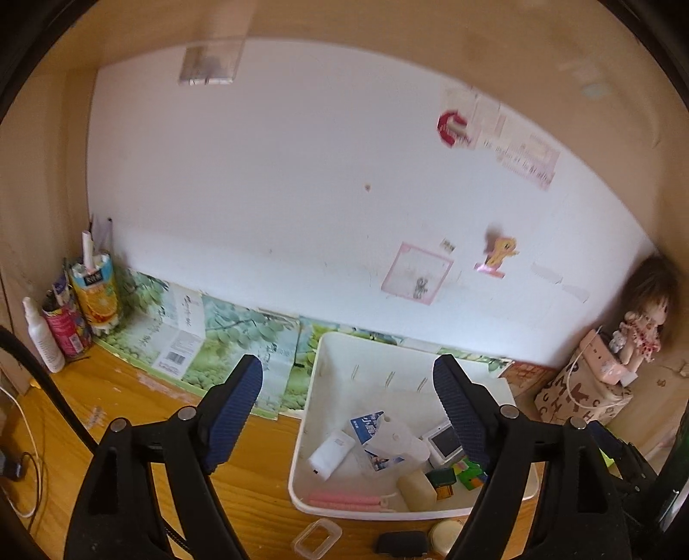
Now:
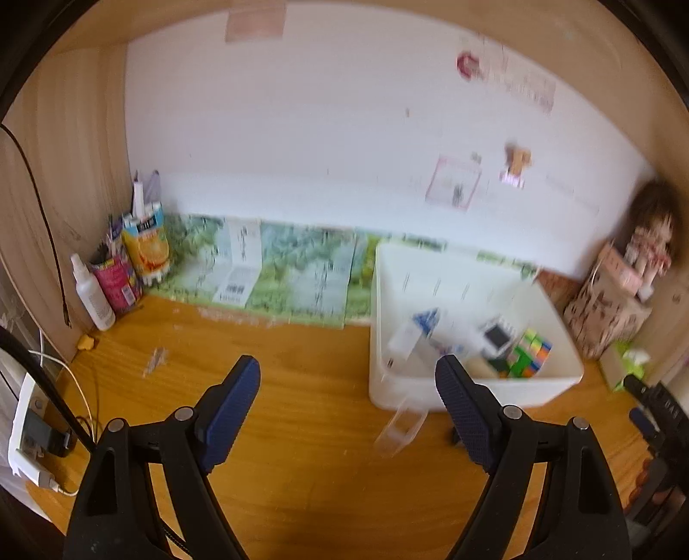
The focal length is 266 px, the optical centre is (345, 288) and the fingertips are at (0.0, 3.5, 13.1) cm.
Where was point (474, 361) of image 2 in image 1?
[412, 474]
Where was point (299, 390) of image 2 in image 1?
[220, 481]
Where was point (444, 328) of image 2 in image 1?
[383, 437]
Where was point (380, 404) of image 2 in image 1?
[301, 507]
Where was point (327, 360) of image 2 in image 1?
[253, 454]
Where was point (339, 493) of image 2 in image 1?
out of view
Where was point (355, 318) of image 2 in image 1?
[292, 410]
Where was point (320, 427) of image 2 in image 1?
[237, 520]
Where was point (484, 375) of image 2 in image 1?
[420, 493]
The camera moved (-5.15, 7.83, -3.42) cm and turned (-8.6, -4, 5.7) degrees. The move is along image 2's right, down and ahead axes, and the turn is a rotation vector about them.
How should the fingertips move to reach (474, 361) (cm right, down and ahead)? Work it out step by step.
In image 1: (412, 474)
Lens distortion: too large to triangulate
Depth by eye ≈ 31.2 cm
Right of the camera ≈ 17.1 cm
Down from the camera ≈ 9.6 cm
From the fingertips = (right, down, depth) − fingertips = (17.1, 9.6, 31.2) − (0.0, 3.5, 13.1) = (17.1, 6.1, 18.1) cm
Between the fingers? no
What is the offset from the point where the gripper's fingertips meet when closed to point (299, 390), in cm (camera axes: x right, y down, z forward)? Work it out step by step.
In image 1: (220, 481)
Lens distortion: too large to triangulate
Depth by eye ≈ 29.9 cm
Right of the camera ≈ -5.5 cm
Down from the camera ≈ 12.3 cm
From the fingertips = (right, down, depth) − fingertips = (-5.5, 12.3, 29.9) − (0.0, 3.5, 13.1) = (-5.5, 8.8, 16.8) cm
Between the fingers? no
